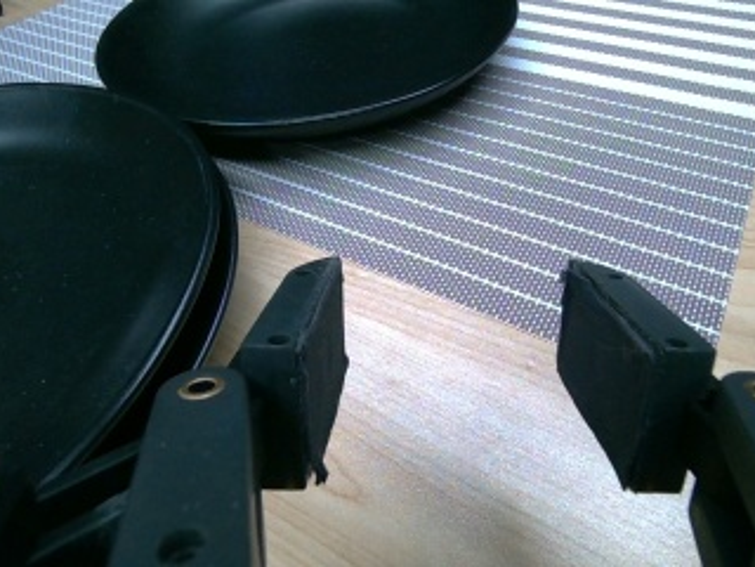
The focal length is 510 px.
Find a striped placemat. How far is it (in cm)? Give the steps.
Pixel: (588, 157)
Endpoints: (265, 157), (753, 171)
Size in the image = sqrt((753 - 265)**2 + (171 - 157)**2) = 488 px
Physical size ~ 20.2 cm
Depth = focal length * physical size / size in the image = 510 * 20.2 / 488 = 21.1 cm
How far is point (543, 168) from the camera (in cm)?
21.0
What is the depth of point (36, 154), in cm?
20.4
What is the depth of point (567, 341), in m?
0.10
